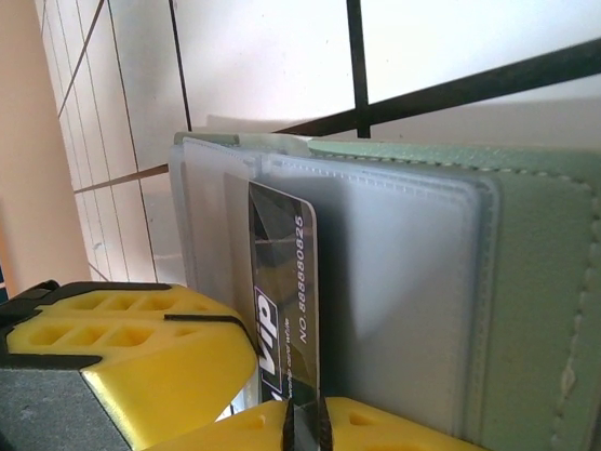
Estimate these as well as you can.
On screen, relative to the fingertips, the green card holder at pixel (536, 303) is higher.
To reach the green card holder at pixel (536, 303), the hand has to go right.
